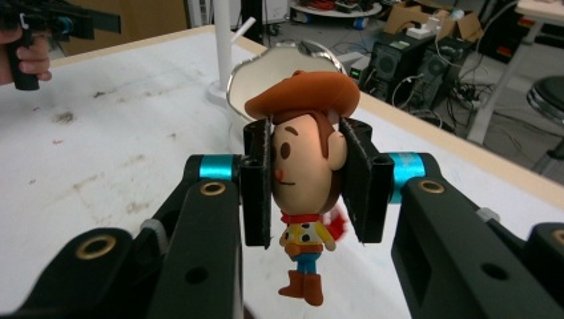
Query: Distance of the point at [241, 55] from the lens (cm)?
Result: Roughly 56.8 centimetres
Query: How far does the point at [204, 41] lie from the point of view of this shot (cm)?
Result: Roughly 61.0 centimetres
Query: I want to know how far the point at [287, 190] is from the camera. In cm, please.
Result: Roughly 10.2 centimetres
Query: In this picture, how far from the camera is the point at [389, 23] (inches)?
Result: Roughly 93.9 inches
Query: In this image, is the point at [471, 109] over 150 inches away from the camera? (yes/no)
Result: No
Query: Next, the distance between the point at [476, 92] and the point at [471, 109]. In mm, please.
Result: Roughly 179 millimetres
